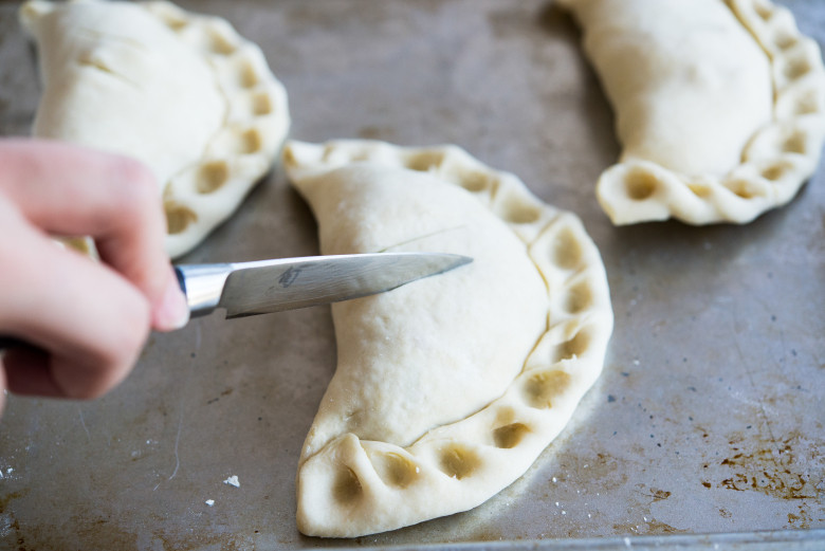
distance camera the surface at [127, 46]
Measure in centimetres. 48.2 cm
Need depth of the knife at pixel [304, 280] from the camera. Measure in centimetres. 36.1 cm
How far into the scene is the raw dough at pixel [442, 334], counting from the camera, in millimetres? 386 mm
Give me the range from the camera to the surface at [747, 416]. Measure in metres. 0.396 m
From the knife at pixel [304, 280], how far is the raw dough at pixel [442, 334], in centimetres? 5.8 cm
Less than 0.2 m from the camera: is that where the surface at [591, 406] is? Nope
